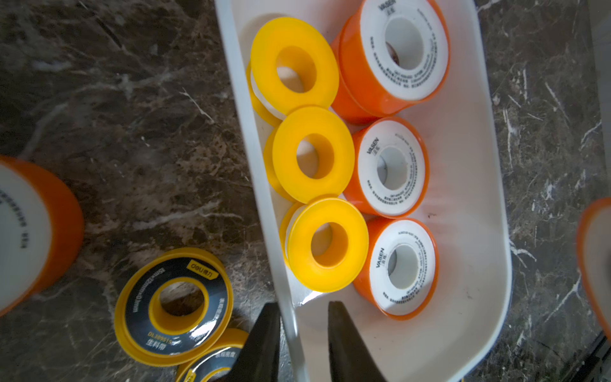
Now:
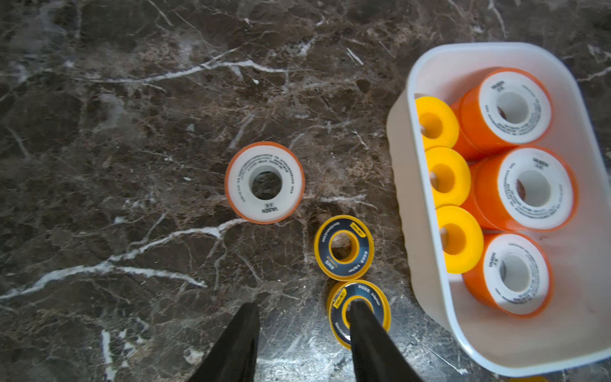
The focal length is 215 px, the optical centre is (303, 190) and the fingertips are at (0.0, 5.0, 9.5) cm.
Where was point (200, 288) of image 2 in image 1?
out of view
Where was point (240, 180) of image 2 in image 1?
out of view
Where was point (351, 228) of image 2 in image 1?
[189, 270]
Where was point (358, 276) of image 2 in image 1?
[213, 342]
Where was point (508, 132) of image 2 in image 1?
[398, 82]
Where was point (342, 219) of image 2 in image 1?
[171, 261]
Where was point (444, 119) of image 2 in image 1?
[317, 61]
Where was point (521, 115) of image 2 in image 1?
[415, 58]
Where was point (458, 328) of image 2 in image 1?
out of view
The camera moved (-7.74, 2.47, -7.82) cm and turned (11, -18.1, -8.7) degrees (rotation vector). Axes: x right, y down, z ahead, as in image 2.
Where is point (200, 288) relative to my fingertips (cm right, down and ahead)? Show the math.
Match in image 1: out of view, so can't triangulate
Depth by eye ≈ 19.8 cm
Right of the camera ≈ -9.5 cm
Down from the camera ≈ 8.4 cm
Offset = (right, down, depth) − fingertips = (-9.5, 8.4, 19.8) − (0.0, 5.0, 9.5) = (-9.5, 3.4, 10.3) cm
If I closed now, would that point be between the fingertips? no
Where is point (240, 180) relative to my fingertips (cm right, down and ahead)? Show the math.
Match in image 1: out of view, so can't triangulate
Depth by eye ≈ 19.4 cm
Right of the camera = (x − centre x) × depth ÷ focal length = (240 − 303) × 19.4 ÷ 215 = -5.7 cm
Down from the camera = (y − centre y) × depth ÷ focal length = (180 − 190) × 19.4 ÷ 215 = -0.9 cm
Offset = (right, down, depth) − fingertips = (-5.7, -0.9, 19.4) − (0.0, 5.0, 9.5) = (-5.7, -5.9, 9.9) cm
If I closed now, would that point be between the fingertips? no
